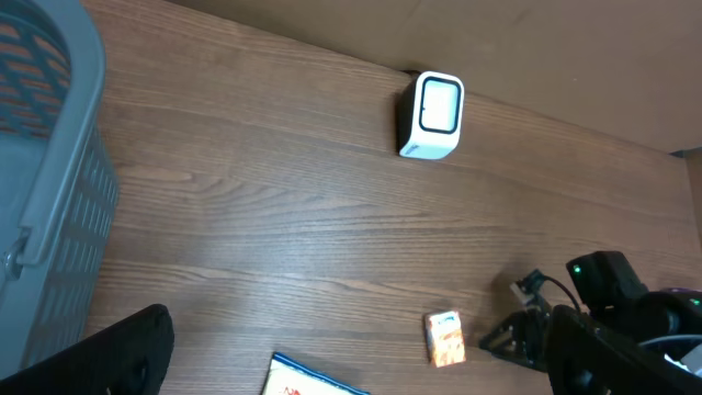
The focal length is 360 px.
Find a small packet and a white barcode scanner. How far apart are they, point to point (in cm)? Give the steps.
Small packet: pixel (444, 334), depth ≈ 55.1 cm
White barcode scanner: pixel (430, 104), depth ≈ 55.4 cm
Offset in the image plane ≈ 35.7 cm
Depth offset = 55.4 - 55.1 = 0.3 cm
Total distance = √(offset in the image plane² + depth offset²) = √(35.7² + 0.3²) = 35.7 cm
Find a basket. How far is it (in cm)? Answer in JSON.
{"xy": [57, 170], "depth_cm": 20.1}
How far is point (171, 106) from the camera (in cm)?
48.7
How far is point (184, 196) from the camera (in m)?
0.470
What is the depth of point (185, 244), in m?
0.459
